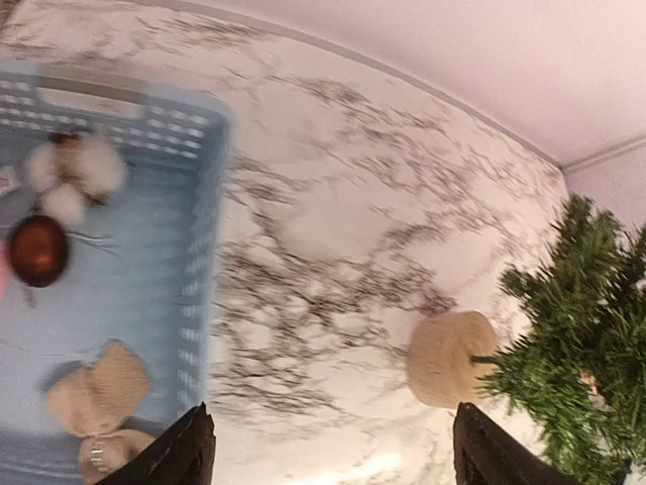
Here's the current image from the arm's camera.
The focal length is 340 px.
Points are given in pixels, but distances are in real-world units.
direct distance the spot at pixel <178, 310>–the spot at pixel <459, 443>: 8.6 inches.
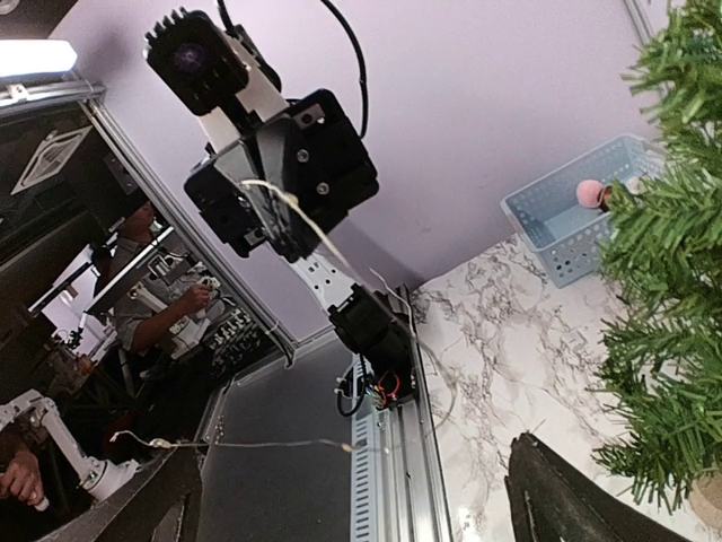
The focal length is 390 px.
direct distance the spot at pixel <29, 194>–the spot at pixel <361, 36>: 199.3 inches.
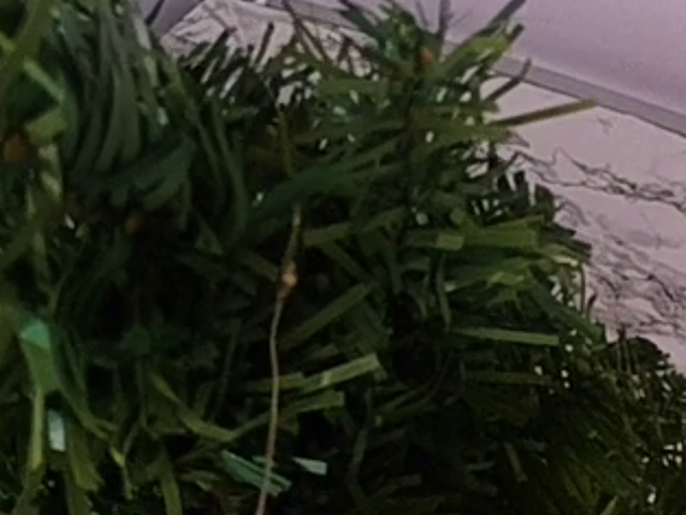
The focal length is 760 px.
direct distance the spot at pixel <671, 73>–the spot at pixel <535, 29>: 5.0 inches.
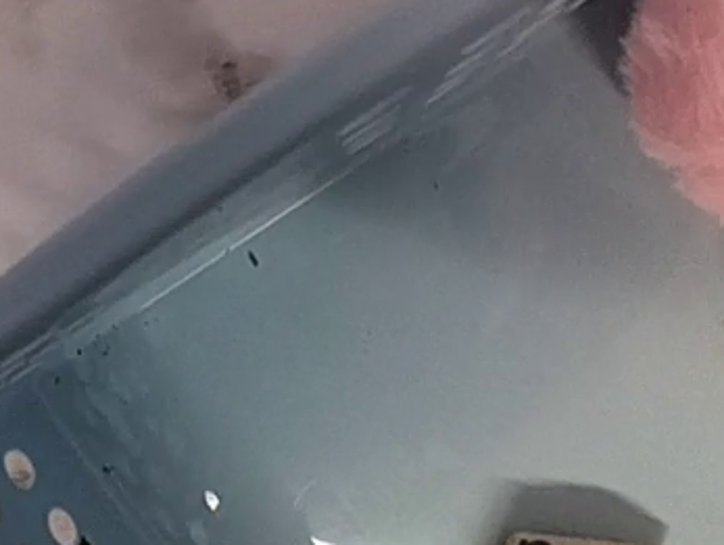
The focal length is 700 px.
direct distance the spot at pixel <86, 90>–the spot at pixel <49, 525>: 3.4 inches.
